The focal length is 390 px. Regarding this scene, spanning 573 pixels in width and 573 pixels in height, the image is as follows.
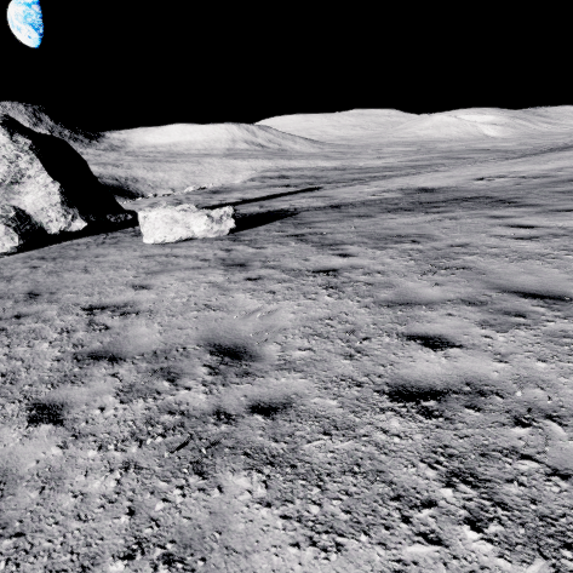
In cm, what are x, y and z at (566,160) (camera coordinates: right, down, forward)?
(1315, -587, 1776)

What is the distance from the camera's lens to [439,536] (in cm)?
210

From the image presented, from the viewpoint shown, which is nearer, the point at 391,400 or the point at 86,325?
the point at 391,400

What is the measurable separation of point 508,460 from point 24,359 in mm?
5766

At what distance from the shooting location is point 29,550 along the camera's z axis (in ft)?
8.08

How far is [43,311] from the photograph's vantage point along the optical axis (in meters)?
7.27

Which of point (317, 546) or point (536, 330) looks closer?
point (317, 546)

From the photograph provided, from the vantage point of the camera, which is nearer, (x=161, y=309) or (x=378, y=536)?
(x=378, y=536)

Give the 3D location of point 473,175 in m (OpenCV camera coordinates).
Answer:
(9.02, -5.31, 18.48)

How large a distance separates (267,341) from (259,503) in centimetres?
245

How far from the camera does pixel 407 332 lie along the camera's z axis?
14.8ft

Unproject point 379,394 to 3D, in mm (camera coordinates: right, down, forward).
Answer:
(869, 1001, 3466)

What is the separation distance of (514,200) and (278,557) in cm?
1234

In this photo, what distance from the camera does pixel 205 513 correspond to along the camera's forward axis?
252 centimetres

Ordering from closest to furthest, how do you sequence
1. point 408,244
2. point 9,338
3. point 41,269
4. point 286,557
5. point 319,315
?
point 286,557 → point 319,315 → point 9,338 → point 408,244 → point 41,269

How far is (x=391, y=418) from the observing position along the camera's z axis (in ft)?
10.2

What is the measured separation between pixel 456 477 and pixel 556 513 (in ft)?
1.90

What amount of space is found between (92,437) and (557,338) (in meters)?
4.69

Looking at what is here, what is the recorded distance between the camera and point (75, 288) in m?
8.53

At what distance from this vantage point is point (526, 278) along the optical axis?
18.3 ft

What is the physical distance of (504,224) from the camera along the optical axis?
875 cm

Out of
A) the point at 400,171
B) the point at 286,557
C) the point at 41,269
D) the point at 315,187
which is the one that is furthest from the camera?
the point at 400,171

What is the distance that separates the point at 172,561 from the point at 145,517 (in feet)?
1.40
